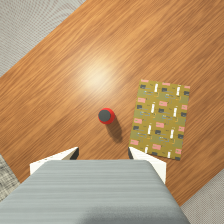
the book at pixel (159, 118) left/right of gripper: right
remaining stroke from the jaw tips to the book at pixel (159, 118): 19.6 centimeters
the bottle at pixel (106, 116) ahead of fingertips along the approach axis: 10.8 centimeters
